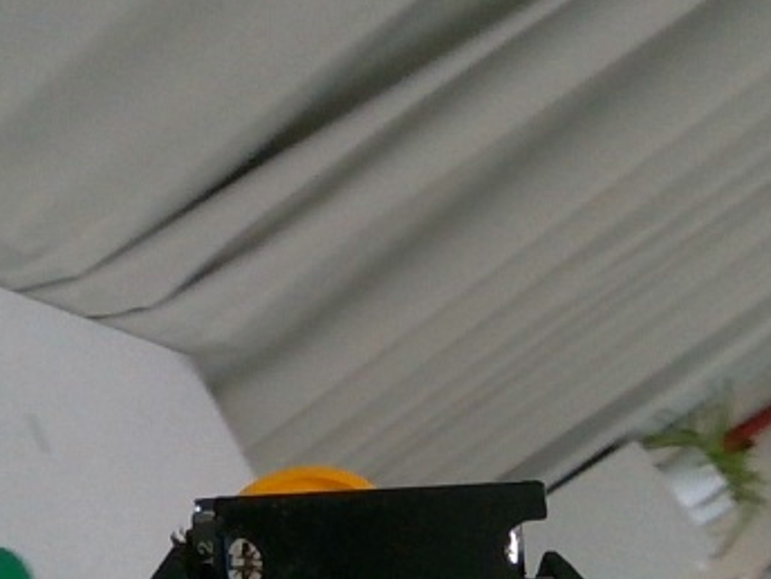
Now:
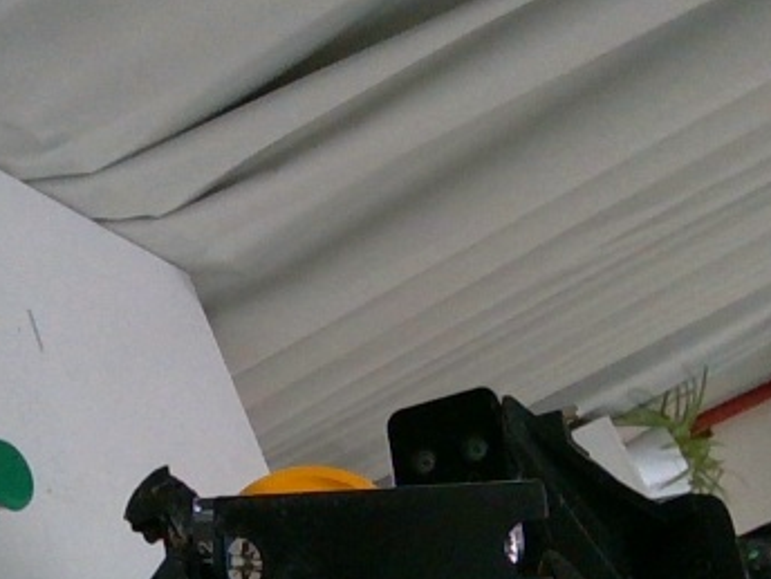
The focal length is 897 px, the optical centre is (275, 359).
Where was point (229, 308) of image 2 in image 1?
[233, 385]
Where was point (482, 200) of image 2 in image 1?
[464, 251]
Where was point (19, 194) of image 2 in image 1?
[12, 304]
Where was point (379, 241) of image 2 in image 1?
[371, 302]
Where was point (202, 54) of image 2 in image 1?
[167, 155]
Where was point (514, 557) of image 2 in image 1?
on the gripper
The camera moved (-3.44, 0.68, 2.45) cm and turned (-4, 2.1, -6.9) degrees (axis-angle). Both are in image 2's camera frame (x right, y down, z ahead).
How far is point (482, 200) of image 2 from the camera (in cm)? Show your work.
In image 1: (464, 251)
Lens distortion: small
With the camera's turn undone = (464, 251) rotated by (4, -2.1, 6.9) degrees = (447, 210)
Shift in x = 447 - 482 = -35 px
Pixels from centre = 447 - 275 = 172 px
Depth = (focal length * move right - pixels from centre * move ahead) / shift = (897 * (-3.44) - 172 * 2.45) / (-35) = (-3085.68 - 421.4) / (-35) = -3507.08 / (-35) = 100.2 cm
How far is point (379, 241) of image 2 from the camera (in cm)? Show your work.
In image 1: (371, 302)
Lens distortion: small
With the camera's turn undone = (371, 302) rotated by (4, -2.1, 6.9) degrees = (348, 249)
Shift in x = 348 - 379 = -31 px
Pixels from centre = 348 - 275 = 73 px
Depth = (focal length * move right - pixels from centre * move ahead) / shift = (897 * (-3.44) - 73 * 2.45) / (-31) = (-3085.68 - 178.85) / (-31) = -3264.53 / (-31) = 105.3 cm
